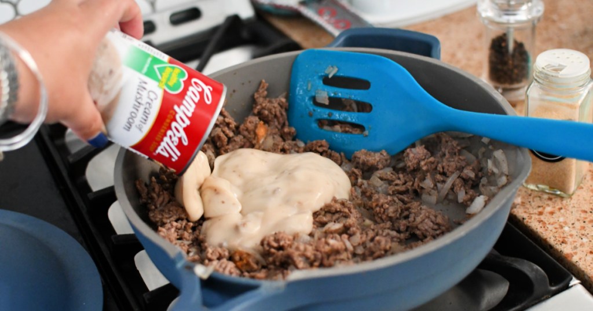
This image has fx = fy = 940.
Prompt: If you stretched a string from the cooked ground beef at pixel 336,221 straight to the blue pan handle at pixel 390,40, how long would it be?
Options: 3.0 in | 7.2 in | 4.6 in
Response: 7.2 in

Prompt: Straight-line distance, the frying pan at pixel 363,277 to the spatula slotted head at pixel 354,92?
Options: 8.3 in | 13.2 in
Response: 8.3 in

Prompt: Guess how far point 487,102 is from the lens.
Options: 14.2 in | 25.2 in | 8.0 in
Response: 25.2 in

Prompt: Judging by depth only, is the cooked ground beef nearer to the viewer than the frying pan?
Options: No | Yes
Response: No

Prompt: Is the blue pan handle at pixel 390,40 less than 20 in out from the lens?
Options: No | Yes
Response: No

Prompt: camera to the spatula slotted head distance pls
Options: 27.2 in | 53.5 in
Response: 27.2 in

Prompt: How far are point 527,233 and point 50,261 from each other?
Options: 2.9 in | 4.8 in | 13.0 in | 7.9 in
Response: 13.0 in

